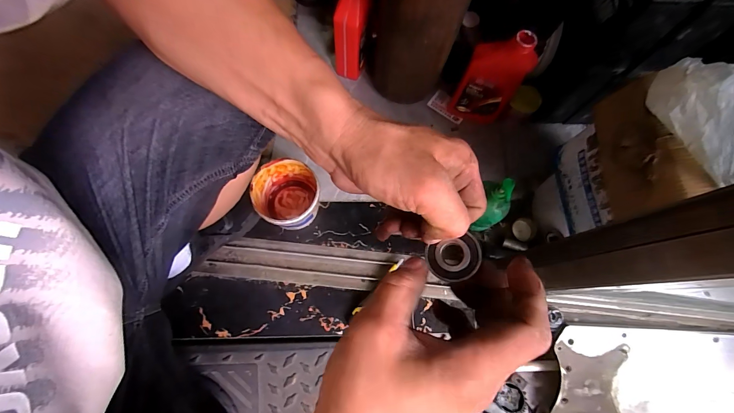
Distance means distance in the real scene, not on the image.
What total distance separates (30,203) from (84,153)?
104 millimetres

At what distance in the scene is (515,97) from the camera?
0.703m

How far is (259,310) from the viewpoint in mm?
624

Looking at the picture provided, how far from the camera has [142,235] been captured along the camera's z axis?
350 millimetres

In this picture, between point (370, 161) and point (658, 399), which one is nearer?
point (370, 161)

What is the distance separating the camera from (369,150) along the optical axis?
0.670 feet

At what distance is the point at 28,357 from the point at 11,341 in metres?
0.015

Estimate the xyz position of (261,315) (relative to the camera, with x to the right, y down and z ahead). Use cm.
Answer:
(-19.9, 20.7, 62.1)

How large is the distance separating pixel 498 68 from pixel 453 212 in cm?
51.2

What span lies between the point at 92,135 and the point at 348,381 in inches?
12.51

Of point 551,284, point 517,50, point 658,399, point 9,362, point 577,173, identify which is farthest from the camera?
point 658,399

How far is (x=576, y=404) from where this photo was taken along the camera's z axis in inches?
24.90

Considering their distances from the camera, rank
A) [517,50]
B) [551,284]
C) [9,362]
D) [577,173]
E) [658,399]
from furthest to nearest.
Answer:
[658,399] > [517,50] > [577,173] > [551,284] > [9,362]

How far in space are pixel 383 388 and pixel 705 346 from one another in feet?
2.683

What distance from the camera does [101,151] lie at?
1.005 feet

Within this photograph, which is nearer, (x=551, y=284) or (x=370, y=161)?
(x=370, y=161)

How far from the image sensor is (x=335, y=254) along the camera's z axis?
2.145 feet

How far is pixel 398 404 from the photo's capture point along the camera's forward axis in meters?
0.174

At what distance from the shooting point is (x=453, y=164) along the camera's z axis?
227mm

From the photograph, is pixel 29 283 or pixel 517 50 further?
pixel 517 50

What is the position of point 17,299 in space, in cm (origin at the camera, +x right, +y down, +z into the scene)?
(-25.3, 6.8, 23.7)

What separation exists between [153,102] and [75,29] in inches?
30.64

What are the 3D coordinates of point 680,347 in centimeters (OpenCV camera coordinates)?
(61.0, 27.5, 63.9)
